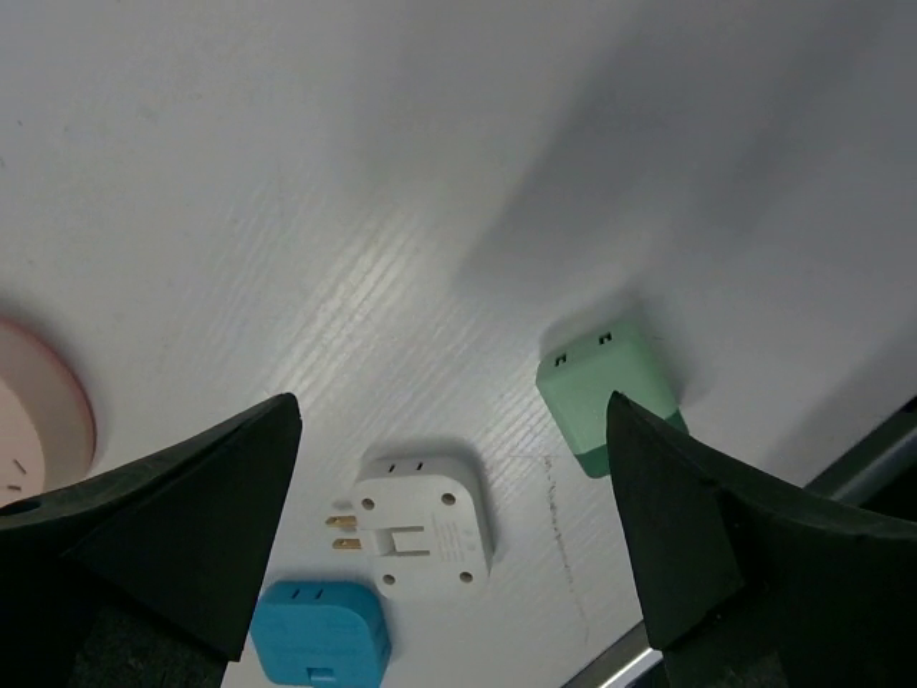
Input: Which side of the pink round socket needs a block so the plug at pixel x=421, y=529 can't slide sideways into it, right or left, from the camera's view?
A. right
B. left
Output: A
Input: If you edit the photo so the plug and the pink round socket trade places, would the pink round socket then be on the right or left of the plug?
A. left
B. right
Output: B
